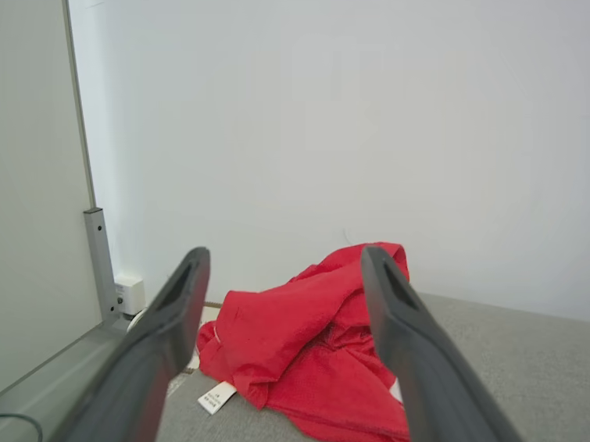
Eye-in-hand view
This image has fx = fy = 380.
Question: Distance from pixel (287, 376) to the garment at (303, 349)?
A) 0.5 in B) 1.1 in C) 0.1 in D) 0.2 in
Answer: B)

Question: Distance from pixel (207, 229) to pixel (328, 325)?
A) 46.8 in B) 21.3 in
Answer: B)

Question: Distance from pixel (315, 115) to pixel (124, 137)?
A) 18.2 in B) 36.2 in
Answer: A)

